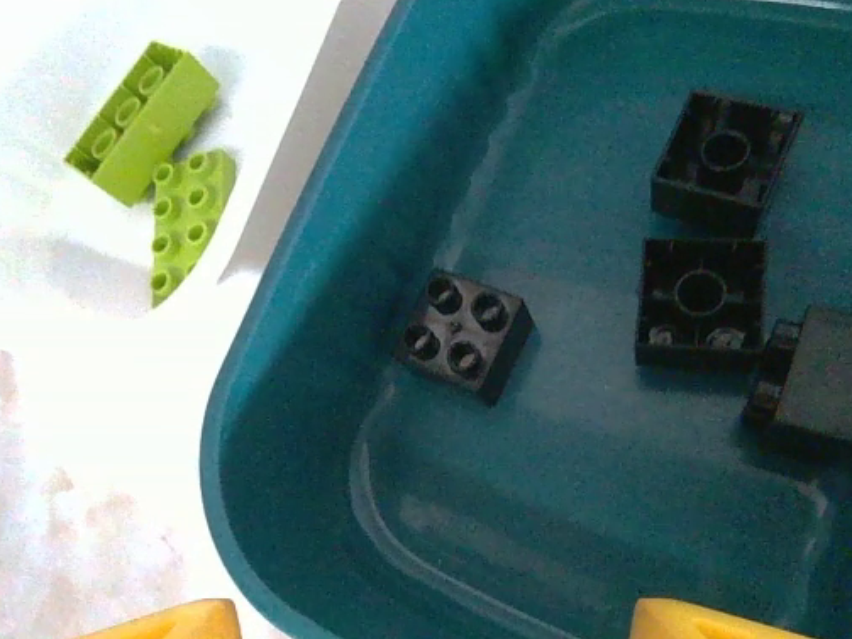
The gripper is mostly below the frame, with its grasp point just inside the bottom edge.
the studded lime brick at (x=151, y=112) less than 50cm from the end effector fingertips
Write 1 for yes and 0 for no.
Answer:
1
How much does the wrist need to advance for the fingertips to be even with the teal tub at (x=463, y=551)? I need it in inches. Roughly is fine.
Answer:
About 4in
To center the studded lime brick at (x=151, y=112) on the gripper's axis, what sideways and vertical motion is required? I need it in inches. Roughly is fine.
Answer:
Left by 4in and up by 2in
